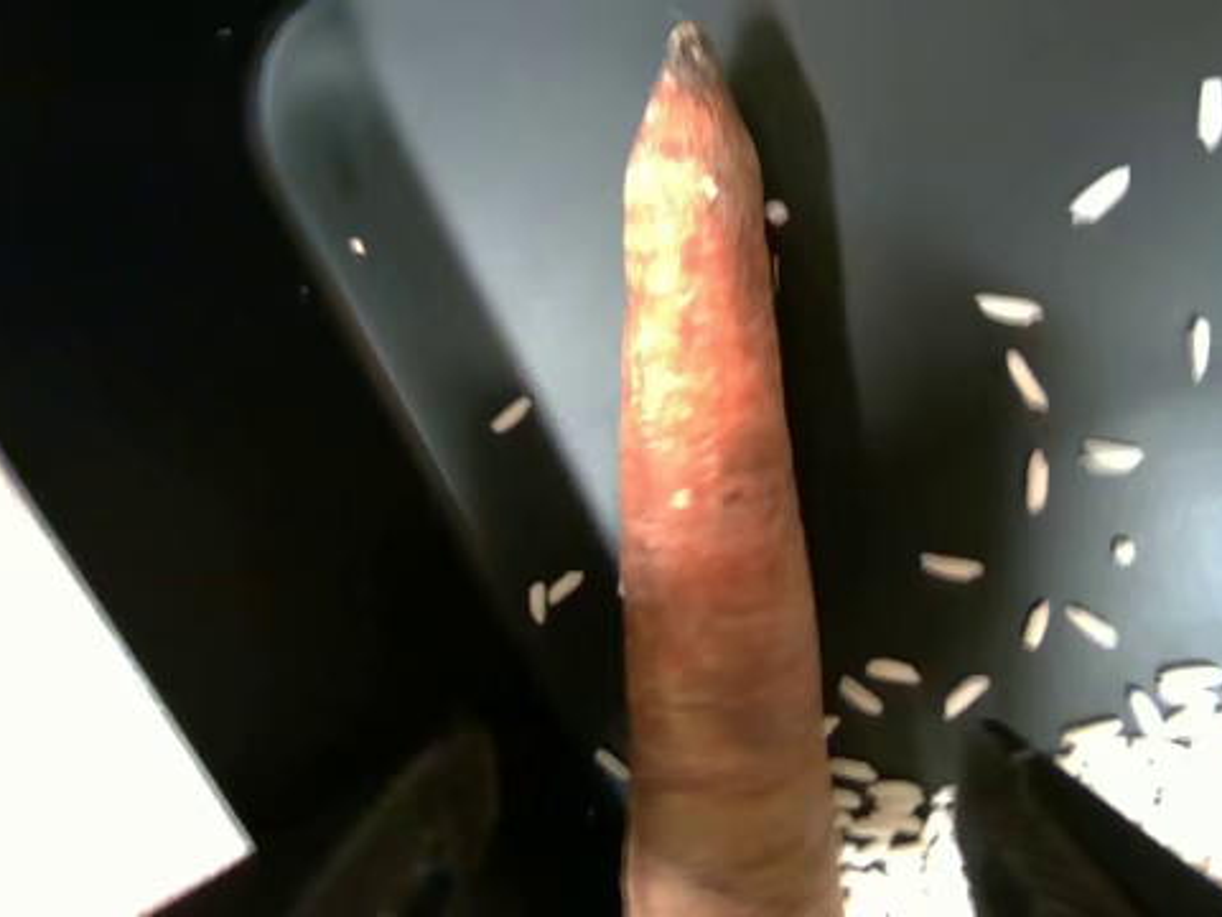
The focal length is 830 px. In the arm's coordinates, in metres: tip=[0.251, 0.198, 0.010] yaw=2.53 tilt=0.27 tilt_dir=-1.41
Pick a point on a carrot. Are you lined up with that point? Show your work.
Carrot: pixel (731, 841)
Where the gripper would land: (717, 752)
Offset right in the image ≈ 0.003 m
Offset up in the image ≈ -0.004 m
Image right, in the arm's axes = (cos(yaw), sin(yaw)) = (cos(2.53), sin(2.53)) = (-0.819, 0.574)
Image up, in the arm's axes = (-sin(yaw), cos(yaw)) = (-0.574, -0.819)
Move = offset right * image right + offset up * image up = 0.003 * (-0.819, 0.574) + (-0.004) * (-0.574, -0.819) = (0.000, 0.005) m
Goal = tip + move = (0.251, 0.198) + (0.000, 0.005) = (0.251, 0.203) m
Distance to move = sqrt(0.000^2 + 0.005^2) = 0.005 m
Lined up (within 0.02 m)? 0.005 < 0.02, so yes
